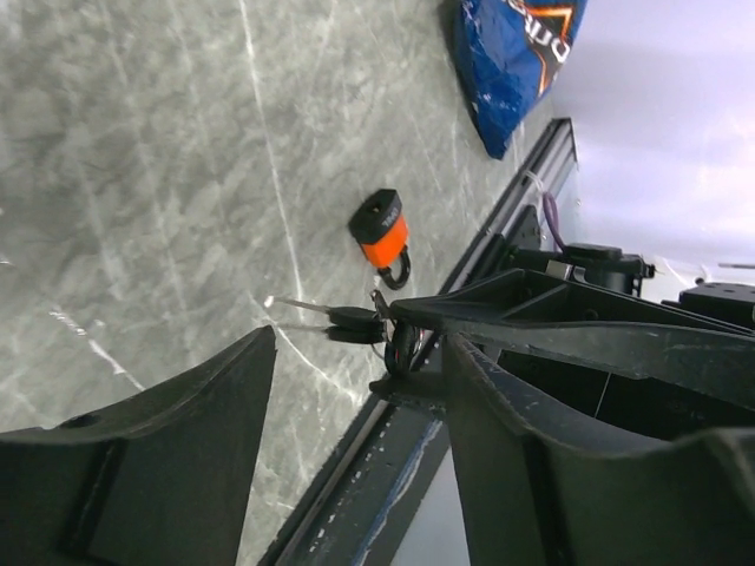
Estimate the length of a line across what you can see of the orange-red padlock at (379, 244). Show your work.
Real span ≈ 4.0 cm
Opposite edges: (364, 255), (407, 227)
Span in pixels = sqrt((407 - 364)^2 + (255 - 227)^2) = 51 px
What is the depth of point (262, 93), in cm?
26.4
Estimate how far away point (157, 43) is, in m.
0.215
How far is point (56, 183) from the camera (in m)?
0.190
